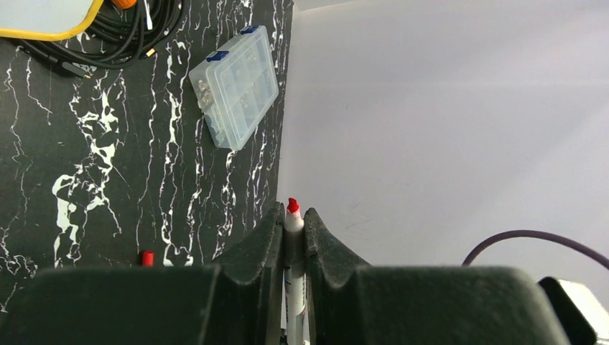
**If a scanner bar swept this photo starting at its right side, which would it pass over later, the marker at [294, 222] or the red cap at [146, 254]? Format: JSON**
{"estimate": "the red cap"}

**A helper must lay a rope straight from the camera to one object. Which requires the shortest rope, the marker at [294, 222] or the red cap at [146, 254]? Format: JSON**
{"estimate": "the marker"}

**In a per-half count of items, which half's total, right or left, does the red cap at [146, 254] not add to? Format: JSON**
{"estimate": "right"}

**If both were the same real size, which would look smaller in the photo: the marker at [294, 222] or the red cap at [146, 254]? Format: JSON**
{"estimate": "the red cap"}

